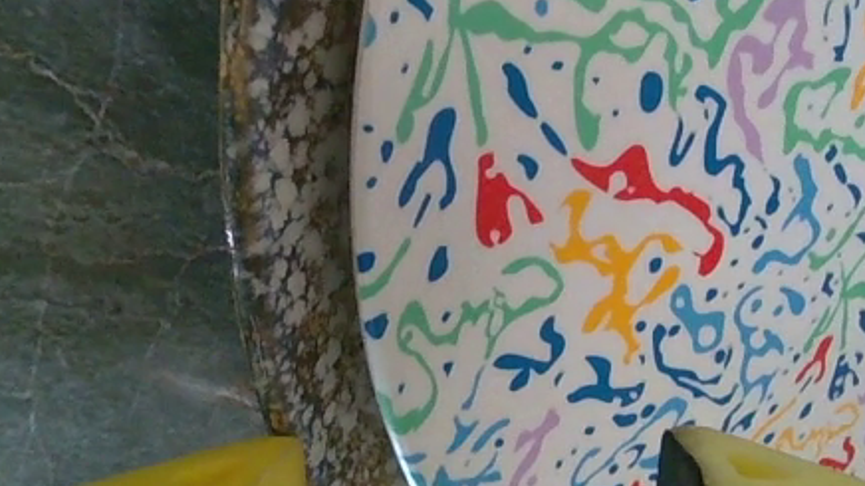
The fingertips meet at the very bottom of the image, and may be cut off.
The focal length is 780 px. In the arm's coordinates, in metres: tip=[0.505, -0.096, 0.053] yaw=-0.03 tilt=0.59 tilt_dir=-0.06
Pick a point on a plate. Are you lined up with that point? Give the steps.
Plate: at (729, 135)
Going straight down, the gripper lands at: (421, 414)
Error right in the image ≈ 0.061 m
Error up in the image ≈ 0.022 m
Image right, in the arm's axes = (cos(yaw), sin(yaw)) = (cos(-0.03), sin(-0.03)) = (1.000, -0.030)
Image up, in the arm's axes = (-sin(yaw), cos(yaw)) = (0.030, 1.000)
Move = error right × image right + error up × image up = 0.061 × (1.000, -0.030) + 0.022 × (0.030, 1.000) = (0.062, 0.020) m
Goal = tip + move = (0.505, -0.096) + (0.062, 0.020) = (0.567, -0.076) m
Length of the move = √(0.062² + 0.020²) = 0.065 m
Lined up (within 0.02 m)? 0.065 ≥ 0.02, so no
